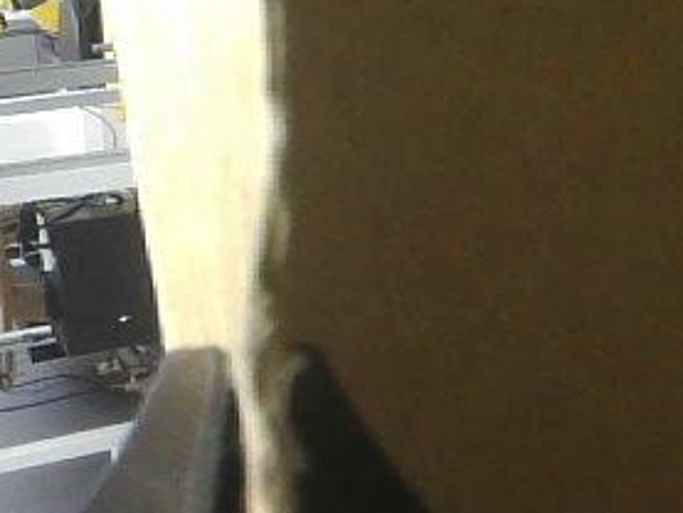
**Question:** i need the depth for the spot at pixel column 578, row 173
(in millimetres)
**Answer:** 115

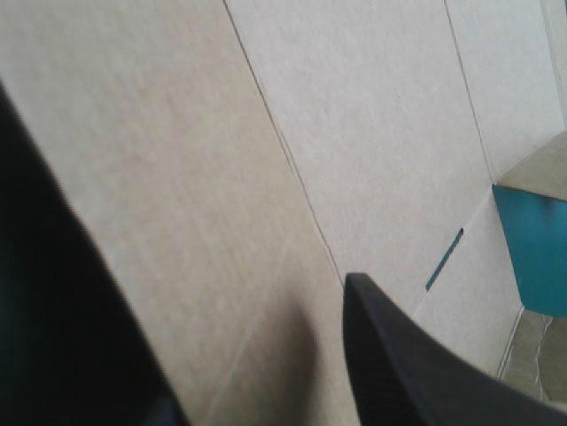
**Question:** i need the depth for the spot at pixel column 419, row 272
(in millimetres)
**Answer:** 205

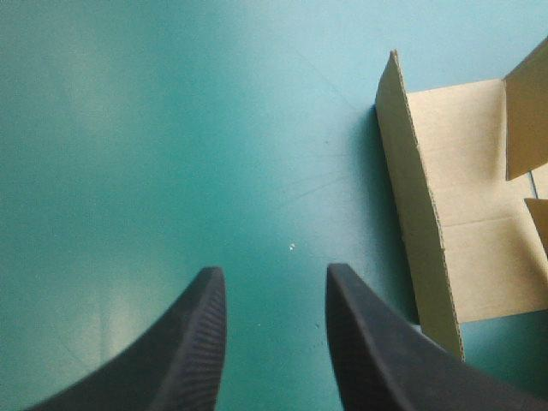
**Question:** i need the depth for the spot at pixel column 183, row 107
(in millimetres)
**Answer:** 355

